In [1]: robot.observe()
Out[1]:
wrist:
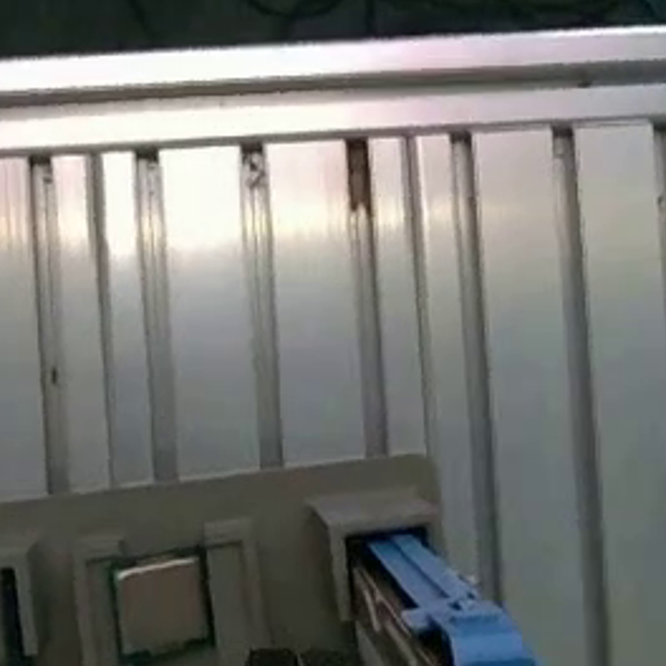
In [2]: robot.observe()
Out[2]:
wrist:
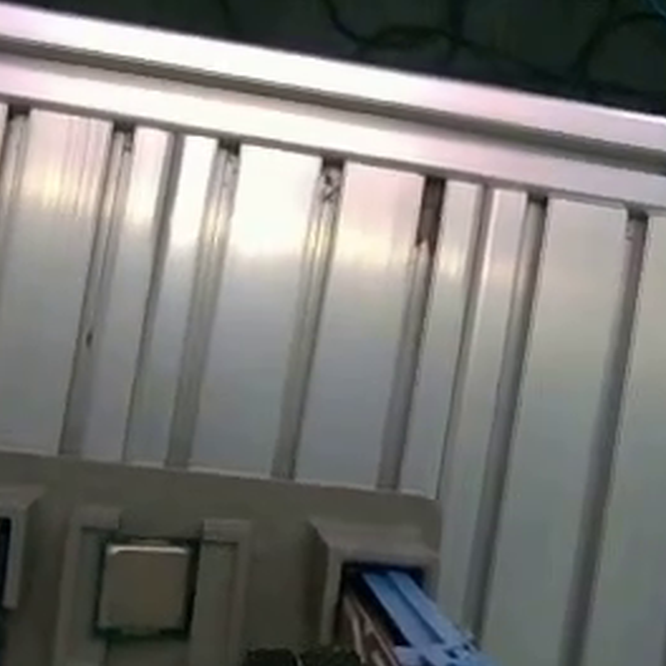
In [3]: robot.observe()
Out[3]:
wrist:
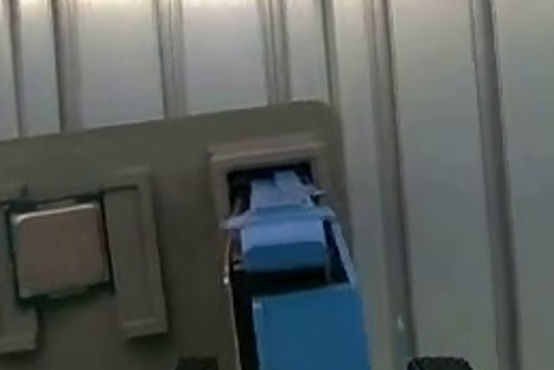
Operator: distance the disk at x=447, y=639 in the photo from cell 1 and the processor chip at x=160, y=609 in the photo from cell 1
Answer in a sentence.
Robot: My estimate is 15.6 cm.
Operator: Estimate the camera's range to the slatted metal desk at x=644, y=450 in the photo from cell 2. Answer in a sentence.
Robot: I'd say 38.3 cm.
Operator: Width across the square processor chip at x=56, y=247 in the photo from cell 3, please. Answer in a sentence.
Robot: It measures about 3.3 cm.
